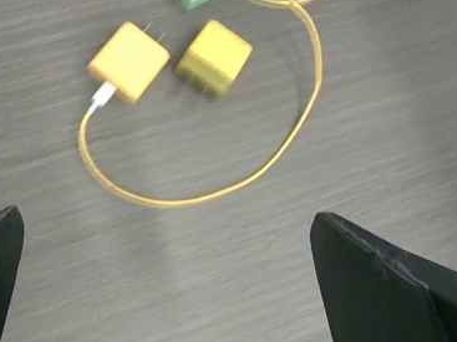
Prompt: What distance separates the yellow plug block at x=133, y=57 from the camera?
(A) 34.6 cm
(B) 20.5 cm
(C) 58.4 cm
Response: A

Prompt: Planning a pinch grasp: is the yellow plug block at x=133, y=57 narrower than the 9 cm finger gap?
(A) No
(B) Yes
Response: B

